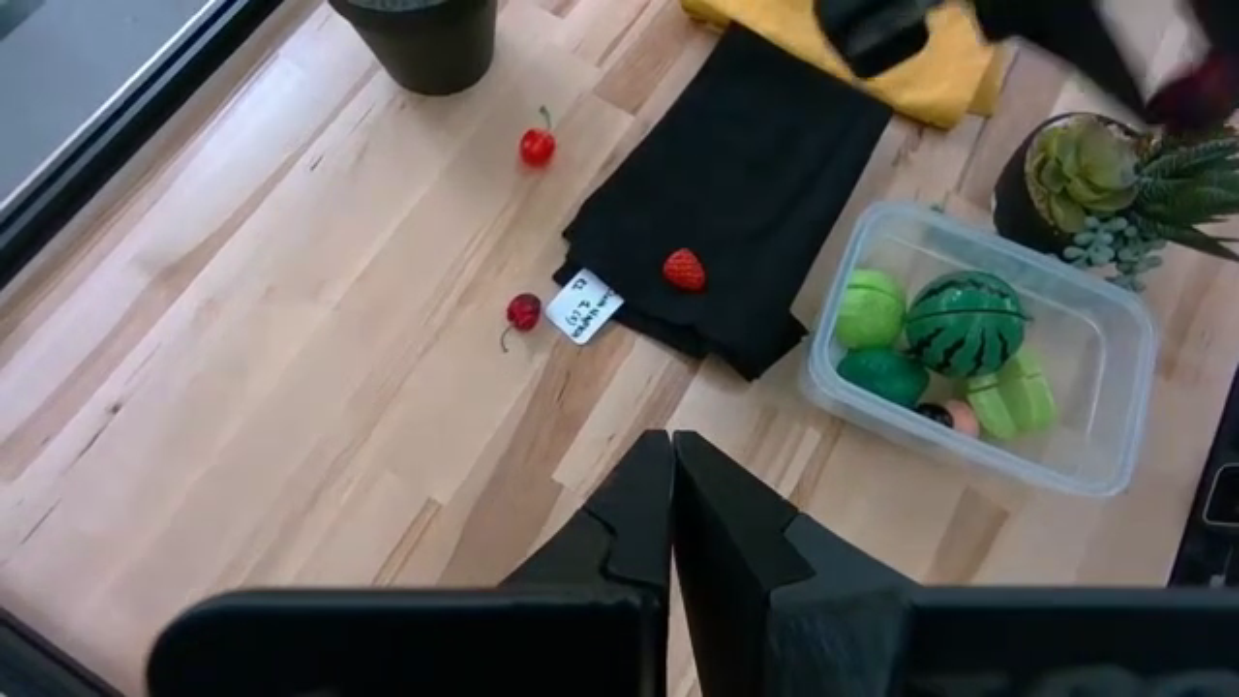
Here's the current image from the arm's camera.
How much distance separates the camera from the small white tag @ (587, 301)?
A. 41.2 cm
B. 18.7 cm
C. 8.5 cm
A
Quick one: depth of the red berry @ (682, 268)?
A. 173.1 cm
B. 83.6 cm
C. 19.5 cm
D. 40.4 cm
D
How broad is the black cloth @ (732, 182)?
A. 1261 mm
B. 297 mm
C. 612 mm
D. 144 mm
D
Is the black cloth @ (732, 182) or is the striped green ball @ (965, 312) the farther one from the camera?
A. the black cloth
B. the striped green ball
A
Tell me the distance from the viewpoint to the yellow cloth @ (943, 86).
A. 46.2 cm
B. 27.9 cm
A
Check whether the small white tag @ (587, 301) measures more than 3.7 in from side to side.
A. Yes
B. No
B
